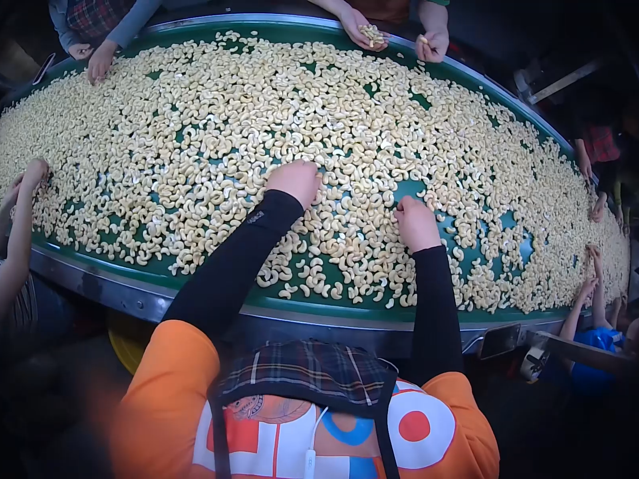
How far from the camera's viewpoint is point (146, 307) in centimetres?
37.3

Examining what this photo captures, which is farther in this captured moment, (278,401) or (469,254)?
(469,254)

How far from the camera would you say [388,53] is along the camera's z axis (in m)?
0.480

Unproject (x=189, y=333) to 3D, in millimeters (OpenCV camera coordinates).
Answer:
(-147, 107, 239)

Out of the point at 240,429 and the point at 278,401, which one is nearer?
the point at 240,429

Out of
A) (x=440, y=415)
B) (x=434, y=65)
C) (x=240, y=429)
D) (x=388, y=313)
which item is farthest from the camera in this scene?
(x=434, y=65)

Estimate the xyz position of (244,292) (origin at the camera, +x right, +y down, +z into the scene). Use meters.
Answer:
(-0.106, 0.076, 0.337)

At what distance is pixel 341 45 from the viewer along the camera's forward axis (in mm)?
464

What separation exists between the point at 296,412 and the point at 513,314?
2.123 feet

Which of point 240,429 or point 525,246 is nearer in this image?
point 240,429

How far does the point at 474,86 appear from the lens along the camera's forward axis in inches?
20.47

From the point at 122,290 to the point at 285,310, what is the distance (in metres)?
0.337

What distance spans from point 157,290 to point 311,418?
0.371m

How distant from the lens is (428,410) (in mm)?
184

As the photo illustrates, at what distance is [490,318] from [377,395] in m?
0.455

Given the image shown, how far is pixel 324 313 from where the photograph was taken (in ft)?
1.412

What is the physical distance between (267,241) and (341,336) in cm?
21.5

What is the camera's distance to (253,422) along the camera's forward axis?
0.502ft

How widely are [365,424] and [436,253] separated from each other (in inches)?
11.14

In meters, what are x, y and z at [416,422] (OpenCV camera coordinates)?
(0.098, 0.176, 0.177)

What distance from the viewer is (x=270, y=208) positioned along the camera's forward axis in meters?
0.344

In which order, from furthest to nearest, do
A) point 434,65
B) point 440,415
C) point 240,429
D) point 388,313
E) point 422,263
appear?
1. point 434,65
2. point 388,313
3. point 422,263
4. point 440,415
5. point 240,429

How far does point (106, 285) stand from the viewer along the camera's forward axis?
36.2 centimetres
